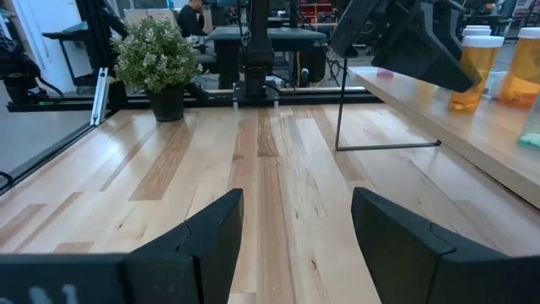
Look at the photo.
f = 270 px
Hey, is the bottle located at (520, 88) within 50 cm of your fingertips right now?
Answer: Yep.
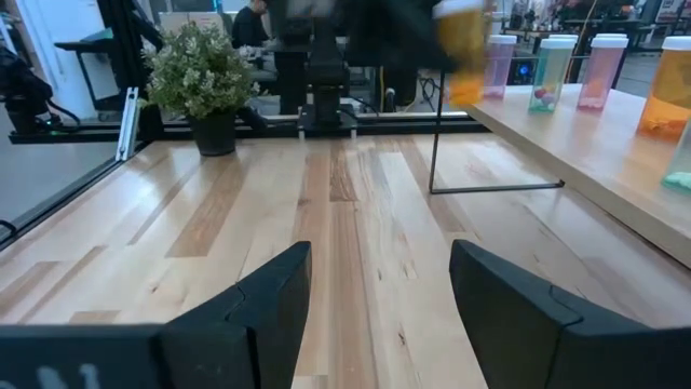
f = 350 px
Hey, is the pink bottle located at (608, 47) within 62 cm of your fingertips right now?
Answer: Yep.
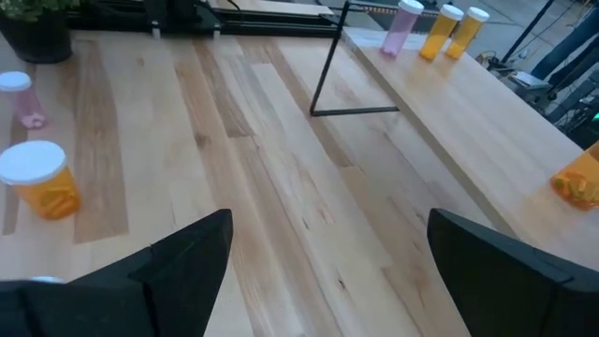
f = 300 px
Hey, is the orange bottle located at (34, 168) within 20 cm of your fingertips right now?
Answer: Nope.
